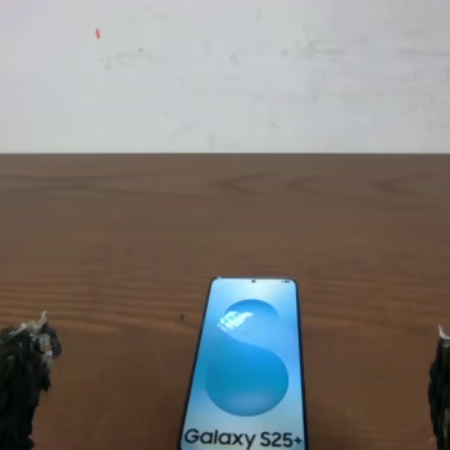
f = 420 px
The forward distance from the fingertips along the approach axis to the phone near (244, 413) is 4.2 inches.
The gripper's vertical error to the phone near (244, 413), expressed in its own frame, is 5.8 inches down.
